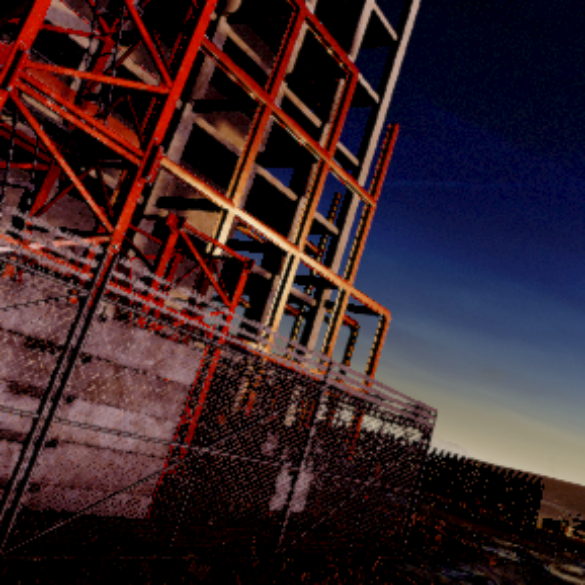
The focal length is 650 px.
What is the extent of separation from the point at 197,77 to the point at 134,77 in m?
2.54

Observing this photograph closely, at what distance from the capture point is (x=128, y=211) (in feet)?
32.3

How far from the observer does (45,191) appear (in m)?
11.3

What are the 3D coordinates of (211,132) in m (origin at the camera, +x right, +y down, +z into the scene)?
(-3.20, -6.48, 26.07)

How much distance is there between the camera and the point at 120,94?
10.9 metres

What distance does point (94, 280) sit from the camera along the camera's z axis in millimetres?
5954

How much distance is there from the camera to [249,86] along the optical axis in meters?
21.4

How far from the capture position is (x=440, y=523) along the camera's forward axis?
61.8 feet

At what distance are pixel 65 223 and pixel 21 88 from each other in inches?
727

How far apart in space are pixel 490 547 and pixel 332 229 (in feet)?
61.4

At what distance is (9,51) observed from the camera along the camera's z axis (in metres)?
8.19

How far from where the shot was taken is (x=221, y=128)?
1249 inches

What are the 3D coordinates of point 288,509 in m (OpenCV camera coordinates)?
(-0.03, 2.83, 8.71)

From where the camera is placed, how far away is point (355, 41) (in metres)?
32.4

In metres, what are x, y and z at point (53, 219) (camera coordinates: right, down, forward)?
(-9.11, -2.88, 25.61)
